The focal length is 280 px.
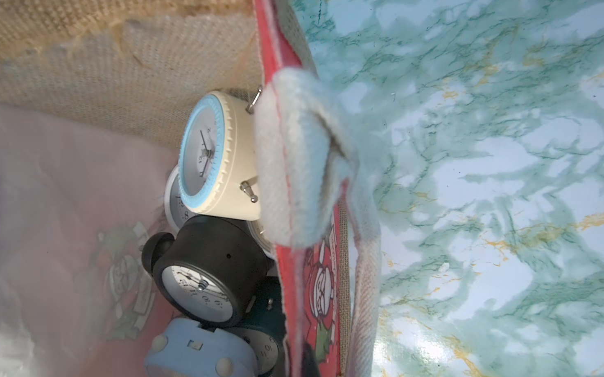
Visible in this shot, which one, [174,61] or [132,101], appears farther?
[132,101]

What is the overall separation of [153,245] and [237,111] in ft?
0.458

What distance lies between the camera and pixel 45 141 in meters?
0.148

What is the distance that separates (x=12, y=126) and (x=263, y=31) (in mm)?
154

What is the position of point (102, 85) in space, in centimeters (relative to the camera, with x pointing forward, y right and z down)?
(13.8, -10.4, -5.0)

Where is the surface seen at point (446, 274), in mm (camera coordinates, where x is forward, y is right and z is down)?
(281, 142, 81)

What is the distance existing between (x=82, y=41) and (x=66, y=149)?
0.309 feet

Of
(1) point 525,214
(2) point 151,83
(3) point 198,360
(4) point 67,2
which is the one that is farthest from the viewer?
(1) point 525,214

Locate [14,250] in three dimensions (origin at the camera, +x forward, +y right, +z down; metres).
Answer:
(0.130, -0.151, 0.030)

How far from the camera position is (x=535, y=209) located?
0.270 metres

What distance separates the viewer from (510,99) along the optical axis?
280 millimetres

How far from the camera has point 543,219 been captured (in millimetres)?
268

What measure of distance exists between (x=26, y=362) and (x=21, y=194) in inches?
3.33

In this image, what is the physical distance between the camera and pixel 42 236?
0.145 metres

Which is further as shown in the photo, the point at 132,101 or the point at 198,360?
the point at 198,360

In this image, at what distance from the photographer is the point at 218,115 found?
0.542 feet

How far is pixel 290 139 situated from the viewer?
0.065 meters

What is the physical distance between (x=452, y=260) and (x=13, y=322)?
1.097 feet

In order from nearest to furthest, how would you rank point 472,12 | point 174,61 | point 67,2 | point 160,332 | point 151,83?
point 67,2 < point 174,61 < point 151,83 < point 160,332 < point 472,12

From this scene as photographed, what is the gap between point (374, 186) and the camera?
0.299 metres

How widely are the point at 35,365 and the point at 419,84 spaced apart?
0.364 m

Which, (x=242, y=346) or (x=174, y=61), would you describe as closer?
(x=174, y=61)

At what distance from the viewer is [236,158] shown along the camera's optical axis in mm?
162
